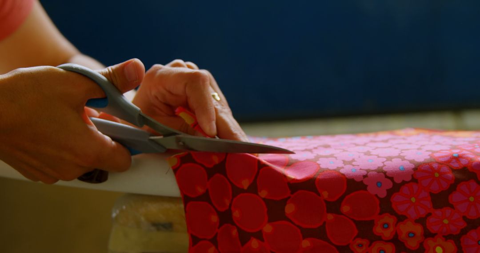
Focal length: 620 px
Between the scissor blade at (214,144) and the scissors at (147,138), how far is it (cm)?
The distance is about 7.1 centimeters.
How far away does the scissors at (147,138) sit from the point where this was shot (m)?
Maybe 0.576 meters.
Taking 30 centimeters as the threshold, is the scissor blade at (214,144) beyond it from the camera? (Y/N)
Y
